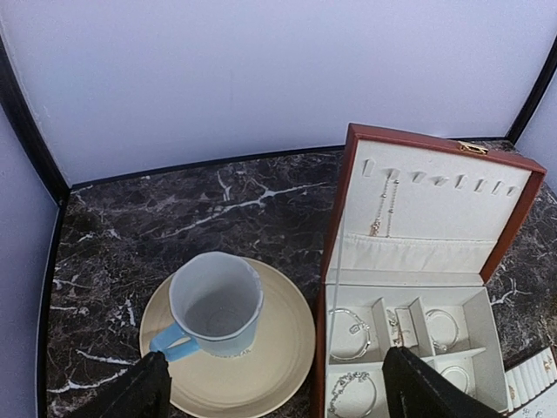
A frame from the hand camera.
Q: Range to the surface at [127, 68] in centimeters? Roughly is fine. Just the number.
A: 37
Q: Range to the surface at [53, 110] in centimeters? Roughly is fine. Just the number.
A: 38
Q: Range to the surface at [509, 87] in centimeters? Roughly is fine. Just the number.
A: 56
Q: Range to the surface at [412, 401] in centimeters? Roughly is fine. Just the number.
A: 7
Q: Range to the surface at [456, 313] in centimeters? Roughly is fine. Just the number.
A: 35
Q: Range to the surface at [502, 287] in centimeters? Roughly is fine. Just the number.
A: 38
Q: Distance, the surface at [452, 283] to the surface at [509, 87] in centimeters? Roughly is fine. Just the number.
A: 62
